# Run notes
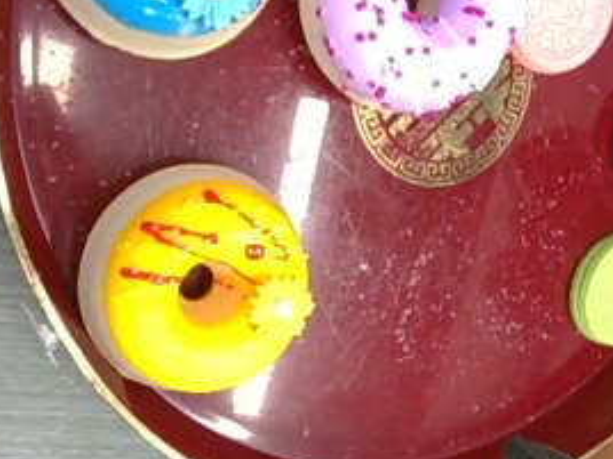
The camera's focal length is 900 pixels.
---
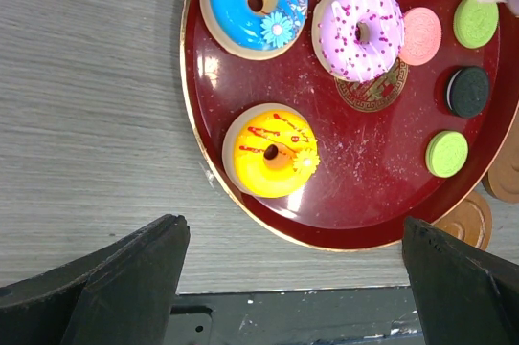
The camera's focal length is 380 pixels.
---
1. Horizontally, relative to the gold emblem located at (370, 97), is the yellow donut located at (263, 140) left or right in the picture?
Left
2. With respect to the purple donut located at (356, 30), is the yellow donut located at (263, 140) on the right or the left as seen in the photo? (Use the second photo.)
Left
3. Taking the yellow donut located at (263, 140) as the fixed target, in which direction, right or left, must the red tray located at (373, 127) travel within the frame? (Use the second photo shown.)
Left
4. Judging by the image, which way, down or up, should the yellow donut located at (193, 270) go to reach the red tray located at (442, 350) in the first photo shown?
Down
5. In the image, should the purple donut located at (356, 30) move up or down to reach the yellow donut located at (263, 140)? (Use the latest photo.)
Down
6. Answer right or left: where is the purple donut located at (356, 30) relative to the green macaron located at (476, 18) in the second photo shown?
Left
